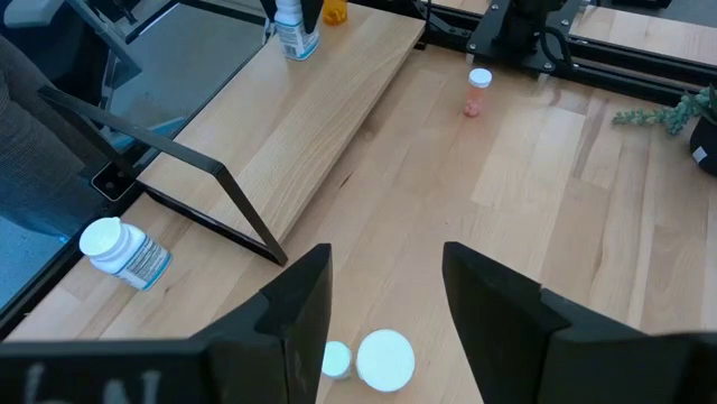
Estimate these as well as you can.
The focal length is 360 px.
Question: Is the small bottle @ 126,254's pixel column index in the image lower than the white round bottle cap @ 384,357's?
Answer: yes

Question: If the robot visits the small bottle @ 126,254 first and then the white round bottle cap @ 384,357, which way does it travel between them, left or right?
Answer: right

